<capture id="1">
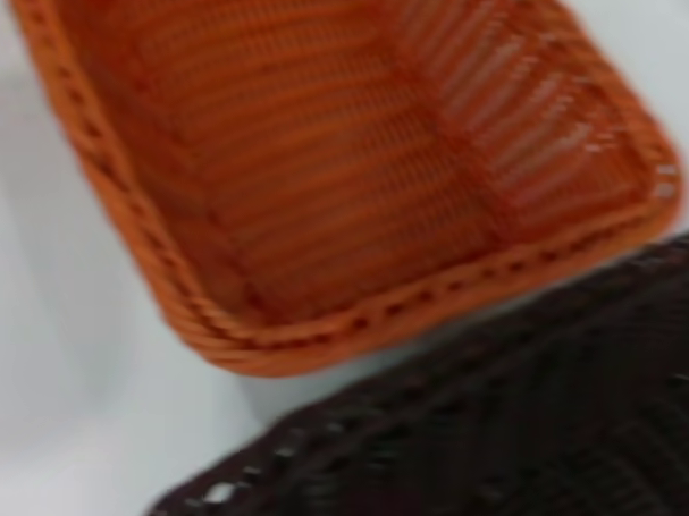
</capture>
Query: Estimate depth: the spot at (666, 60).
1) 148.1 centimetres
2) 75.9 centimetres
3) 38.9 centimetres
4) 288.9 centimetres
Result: 3) 38.9 centimetres
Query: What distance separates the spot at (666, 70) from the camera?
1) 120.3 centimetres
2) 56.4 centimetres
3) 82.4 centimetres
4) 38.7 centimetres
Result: 4) 38.7 centimetres
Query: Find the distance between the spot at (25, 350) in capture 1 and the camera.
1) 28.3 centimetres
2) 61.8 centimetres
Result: 1) 28.3 centimetres
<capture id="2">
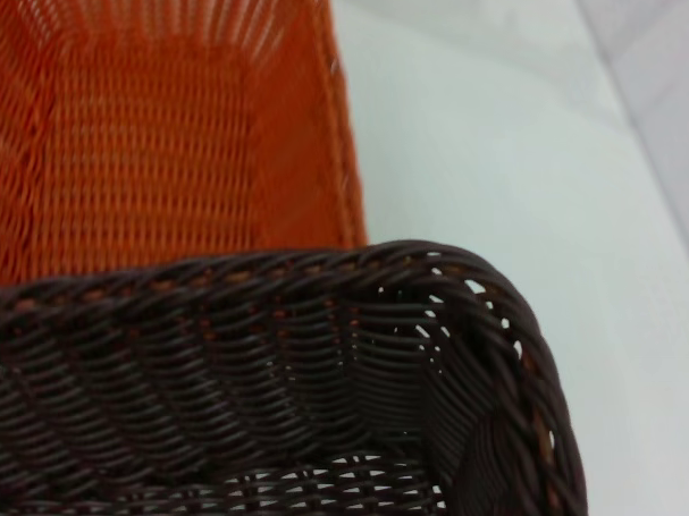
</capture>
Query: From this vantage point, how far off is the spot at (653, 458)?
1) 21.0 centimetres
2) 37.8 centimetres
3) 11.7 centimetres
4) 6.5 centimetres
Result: 2) 37.8 centimetres
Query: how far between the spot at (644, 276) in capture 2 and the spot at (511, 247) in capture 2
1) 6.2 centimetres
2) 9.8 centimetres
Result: 2) 9.8 centimetres
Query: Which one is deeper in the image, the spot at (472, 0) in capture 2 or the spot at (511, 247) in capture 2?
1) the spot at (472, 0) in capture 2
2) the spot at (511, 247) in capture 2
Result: 1) the spot at (472, 0) in capture 2
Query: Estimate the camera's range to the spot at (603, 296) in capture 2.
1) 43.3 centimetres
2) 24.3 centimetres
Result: 1) 43.3 centimetres
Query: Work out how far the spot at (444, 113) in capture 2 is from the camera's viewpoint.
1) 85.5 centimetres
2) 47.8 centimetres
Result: 2) 47.8 centimetres
